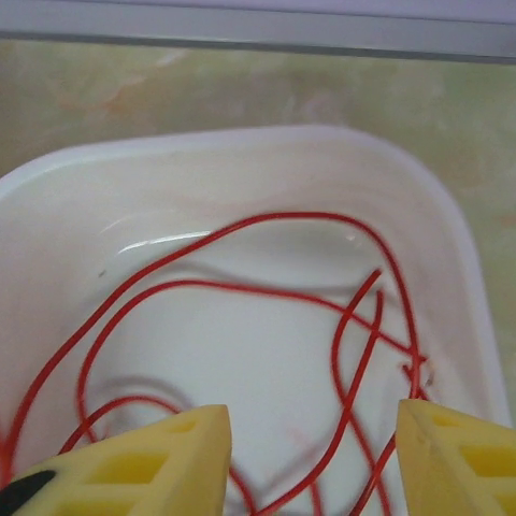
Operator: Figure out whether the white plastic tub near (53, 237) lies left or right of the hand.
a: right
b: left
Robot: b
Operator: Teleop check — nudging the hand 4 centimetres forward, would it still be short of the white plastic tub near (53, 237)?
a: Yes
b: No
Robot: a
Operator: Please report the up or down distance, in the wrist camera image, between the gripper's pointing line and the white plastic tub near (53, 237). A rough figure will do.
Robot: 2 centimetres up
